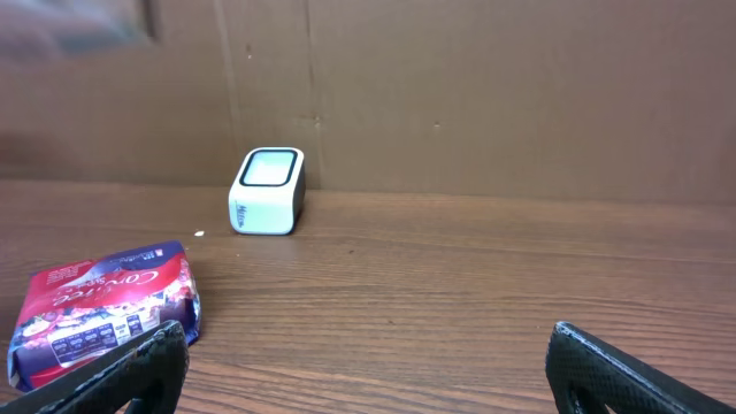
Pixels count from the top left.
Prompt: Relative to my gripper, is the red pack located at 98,300 on the left or the right?
Response: Left

Prompt: Report the distance the red pack located at 98,300 lies ahead of the fingertips along the gripper's heading.
Response: About 170mm

